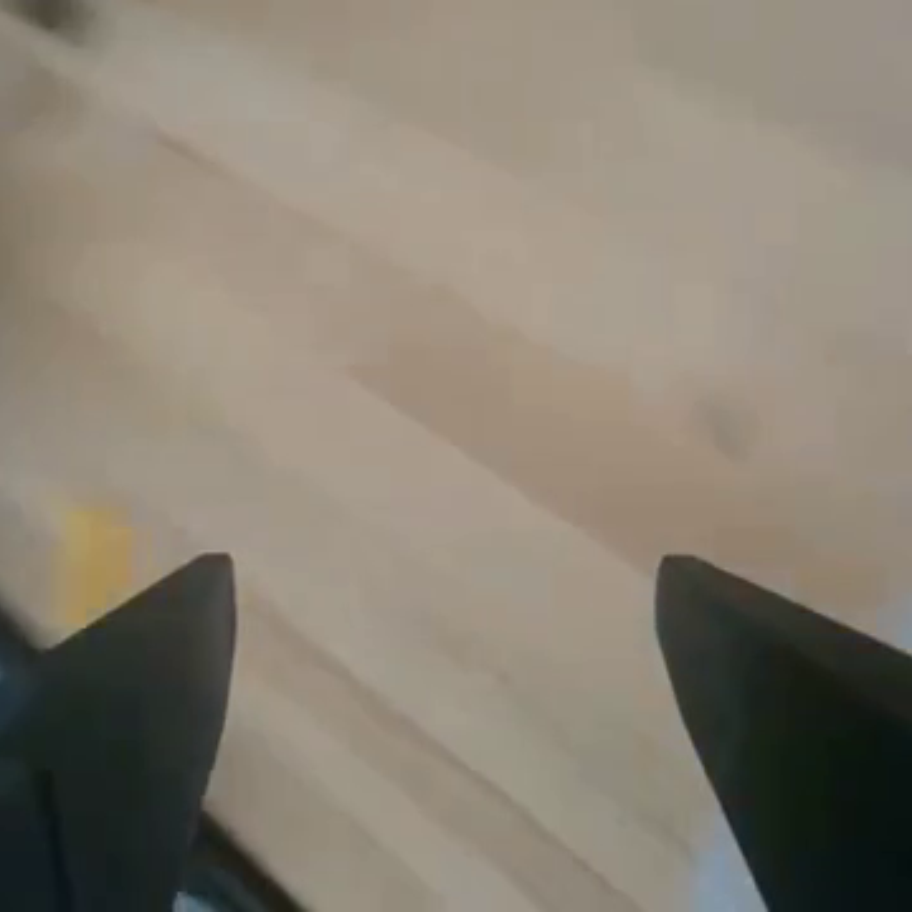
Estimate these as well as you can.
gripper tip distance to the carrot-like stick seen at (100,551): 29.8cm
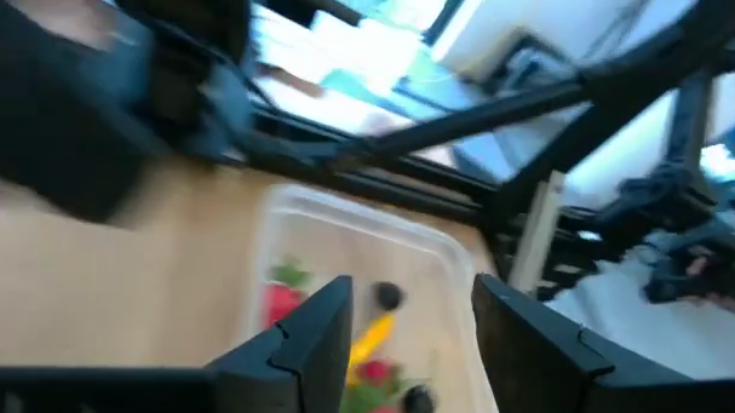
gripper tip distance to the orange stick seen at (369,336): 18.8cm
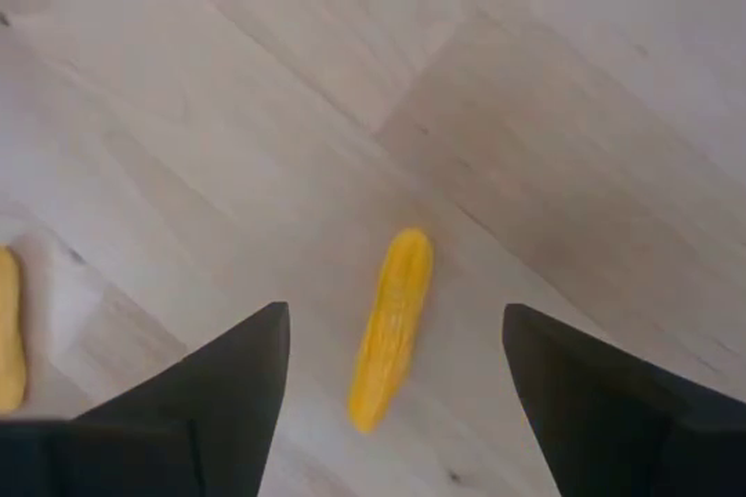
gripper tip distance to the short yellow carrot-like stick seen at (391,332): 0.9cm
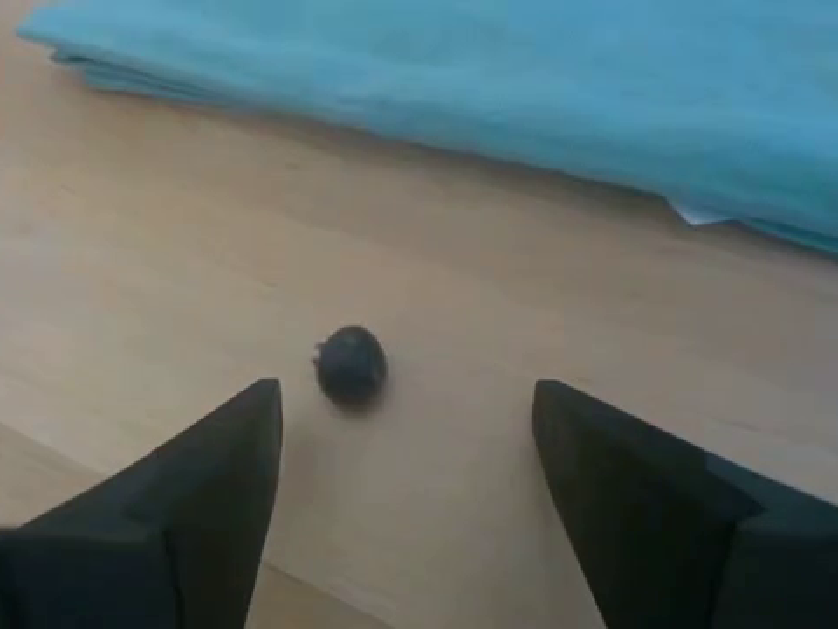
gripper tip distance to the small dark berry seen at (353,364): 1.7cm
